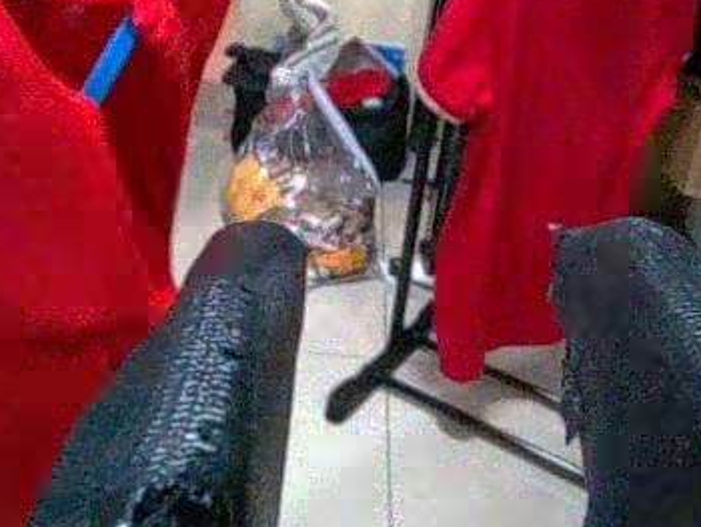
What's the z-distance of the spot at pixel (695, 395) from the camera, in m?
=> 0.068 meters, roughly.
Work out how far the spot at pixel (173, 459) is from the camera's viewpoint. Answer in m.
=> Estimated at 0.061 meters.
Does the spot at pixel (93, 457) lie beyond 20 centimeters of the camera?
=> no
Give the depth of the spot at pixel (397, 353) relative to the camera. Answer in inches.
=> I'd say 55.1 inches.
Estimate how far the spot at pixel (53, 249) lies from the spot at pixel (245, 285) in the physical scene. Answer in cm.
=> Roughly 18.5 centimeters in a straight line.
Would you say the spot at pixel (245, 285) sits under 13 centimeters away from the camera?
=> yes
